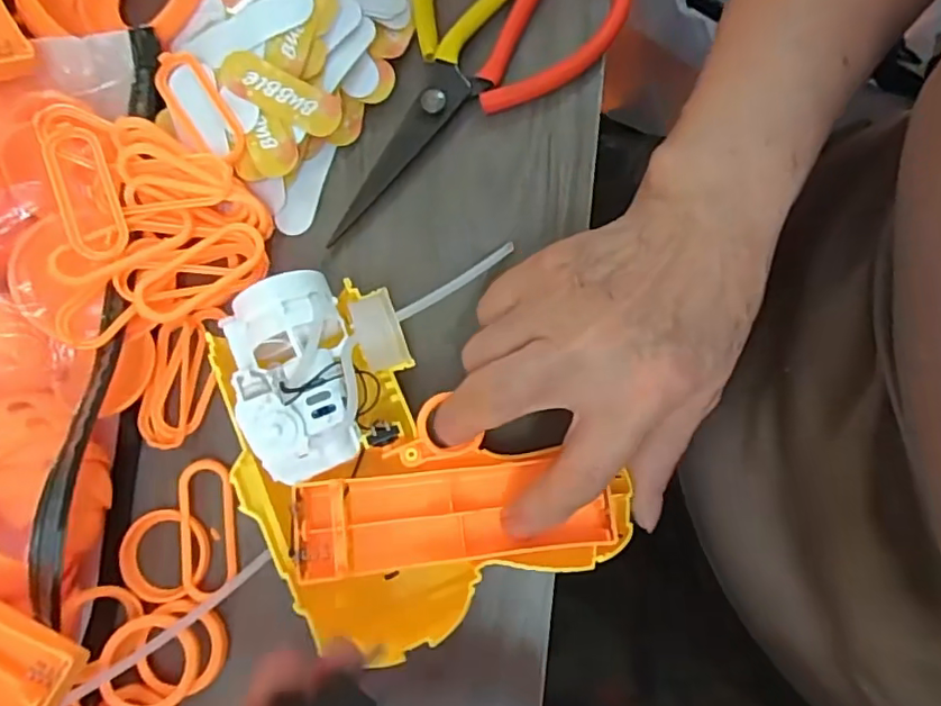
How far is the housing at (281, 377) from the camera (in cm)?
23.2
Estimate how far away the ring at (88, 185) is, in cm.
24.9
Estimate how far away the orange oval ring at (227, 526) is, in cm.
25.4
